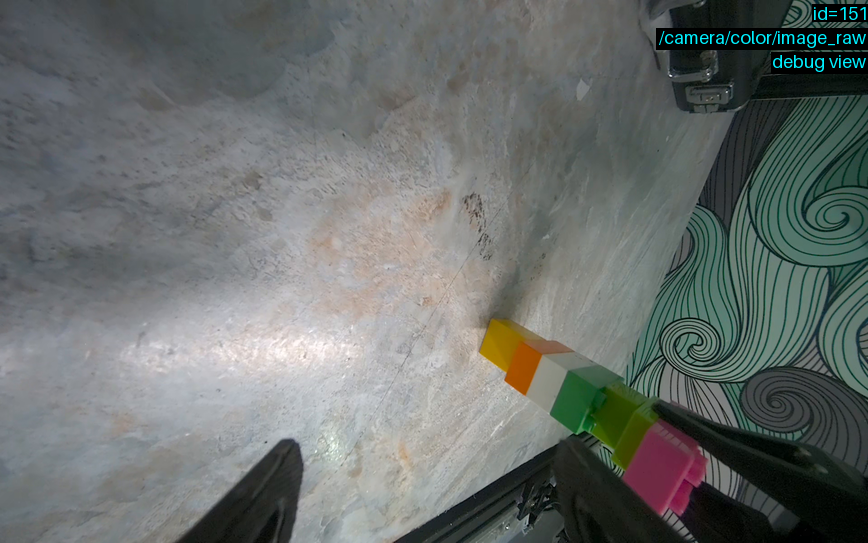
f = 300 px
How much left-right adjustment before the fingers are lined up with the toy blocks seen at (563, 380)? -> 9.1 cm to the right
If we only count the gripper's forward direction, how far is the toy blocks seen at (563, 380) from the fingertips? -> 9.1 cm
